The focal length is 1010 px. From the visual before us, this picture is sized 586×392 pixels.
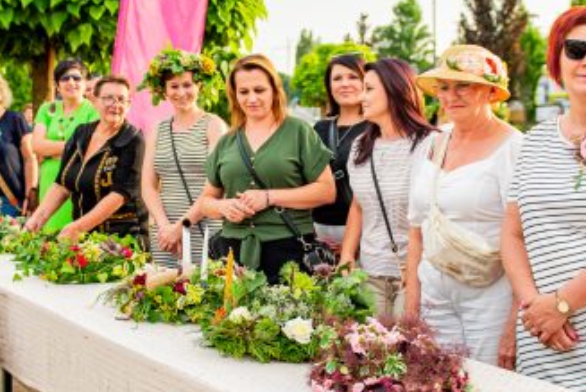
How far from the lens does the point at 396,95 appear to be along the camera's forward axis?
4.11 m

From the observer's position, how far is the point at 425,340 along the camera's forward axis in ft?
8.82

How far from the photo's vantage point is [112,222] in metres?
5.44

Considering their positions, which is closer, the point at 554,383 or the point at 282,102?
the point at 554,383

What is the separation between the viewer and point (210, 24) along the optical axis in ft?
28.8

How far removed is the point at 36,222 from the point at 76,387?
2.05 meters

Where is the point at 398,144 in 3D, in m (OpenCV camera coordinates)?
(0.42, -0.20, 4.09)

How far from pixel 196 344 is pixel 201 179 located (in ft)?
6.44

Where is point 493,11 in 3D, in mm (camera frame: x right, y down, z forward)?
(7384, -6800, 38571)

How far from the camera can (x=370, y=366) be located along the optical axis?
2.62 metres

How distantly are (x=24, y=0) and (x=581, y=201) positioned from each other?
239 inches

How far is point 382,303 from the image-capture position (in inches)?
163

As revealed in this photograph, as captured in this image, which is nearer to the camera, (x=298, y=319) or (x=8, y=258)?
(x=298, y=319)

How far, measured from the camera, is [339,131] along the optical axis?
501 cm

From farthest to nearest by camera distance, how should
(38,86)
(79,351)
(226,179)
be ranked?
1. (38,86)
2. (226,179)
3. (79,351)

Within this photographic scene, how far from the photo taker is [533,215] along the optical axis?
304cm

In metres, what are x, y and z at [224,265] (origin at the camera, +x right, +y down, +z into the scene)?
(-0.24, 0.25, 3.56)

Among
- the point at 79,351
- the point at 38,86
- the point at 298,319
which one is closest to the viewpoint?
the point at 298,319

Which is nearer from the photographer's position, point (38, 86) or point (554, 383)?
point (554, 383)

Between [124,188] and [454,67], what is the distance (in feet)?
8.20

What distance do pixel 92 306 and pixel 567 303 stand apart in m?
1.82

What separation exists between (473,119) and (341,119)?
1727 mm

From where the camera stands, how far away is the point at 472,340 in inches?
136
